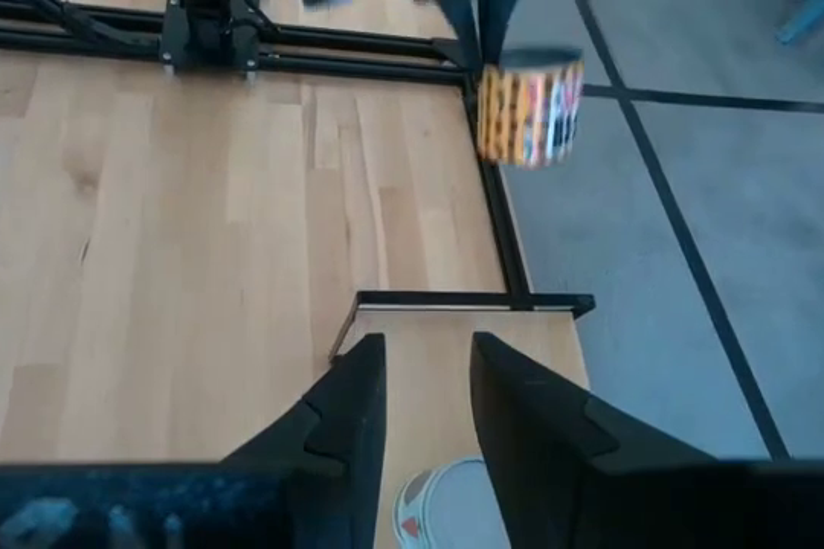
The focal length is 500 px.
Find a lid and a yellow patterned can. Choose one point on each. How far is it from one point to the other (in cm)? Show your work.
Lid: pixel (463, 516), depth ≈ 27.4 cm
Yellow patterned can: pixel (531, 89), depth ≈ 28.6 cm
Difference across the image ≈ 24.6 cm
Depth difference = 28.6 - 27.4 = 1.2 cm
Distance = √(difference across the image² + depth difference²) = √(24.6² + 1.2²) = 24.6 cm
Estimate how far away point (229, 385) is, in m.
0.50
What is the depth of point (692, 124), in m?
2.20
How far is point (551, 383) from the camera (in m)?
0.08
